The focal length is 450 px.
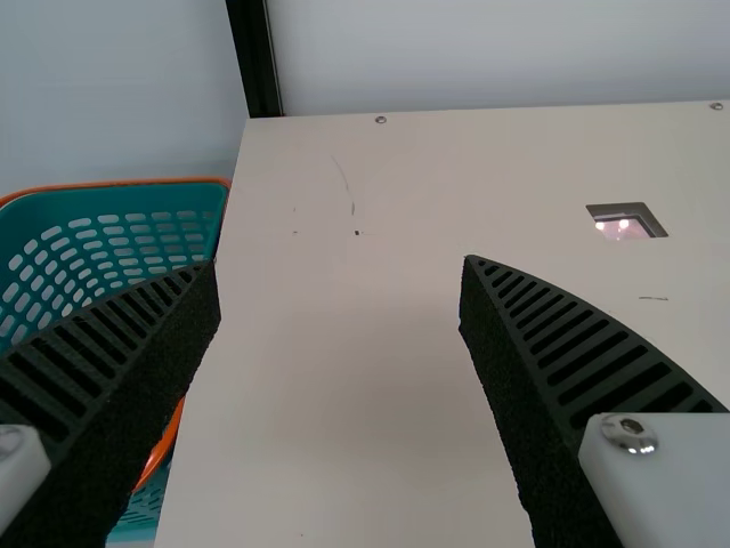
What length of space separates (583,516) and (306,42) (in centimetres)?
60.6

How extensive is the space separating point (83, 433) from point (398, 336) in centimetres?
29.2

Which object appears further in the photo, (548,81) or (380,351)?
(548,81)

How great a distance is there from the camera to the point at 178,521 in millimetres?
268

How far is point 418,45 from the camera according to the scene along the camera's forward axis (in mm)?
575

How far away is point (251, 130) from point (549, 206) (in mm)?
359

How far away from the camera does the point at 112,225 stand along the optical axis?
59.8cm

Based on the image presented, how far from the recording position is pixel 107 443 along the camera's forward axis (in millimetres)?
80

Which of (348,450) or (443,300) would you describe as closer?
(348,450)

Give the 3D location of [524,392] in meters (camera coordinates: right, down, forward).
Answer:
(0.032, 0.025, 0.089)

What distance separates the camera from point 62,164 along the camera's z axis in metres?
0.663

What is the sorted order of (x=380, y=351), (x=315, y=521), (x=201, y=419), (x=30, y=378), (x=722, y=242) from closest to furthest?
(x=30, y=378)
(x=315, y=521)
(x=201, y=419)
(x=380, y=351)
(x=722, y=242)

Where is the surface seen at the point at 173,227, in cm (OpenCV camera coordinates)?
(-26.1, -5.3, 60.5)

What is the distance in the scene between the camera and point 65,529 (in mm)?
70

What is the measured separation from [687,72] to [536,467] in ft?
2.478

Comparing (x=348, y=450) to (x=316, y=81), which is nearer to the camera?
(x=348, y=450)

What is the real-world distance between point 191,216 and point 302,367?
13.70 inches

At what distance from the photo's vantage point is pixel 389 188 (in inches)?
18.57

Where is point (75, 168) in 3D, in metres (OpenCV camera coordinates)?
(-0.440, -0.149, 0.670)

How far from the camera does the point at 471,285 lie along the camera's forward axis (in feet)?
0.413

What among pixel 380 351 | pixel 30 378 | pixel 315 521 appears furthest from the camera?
pixel 380 351

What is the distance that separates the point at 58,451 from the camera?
6.9 centimetres

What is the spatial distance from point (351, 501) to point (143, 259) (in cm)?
50.1
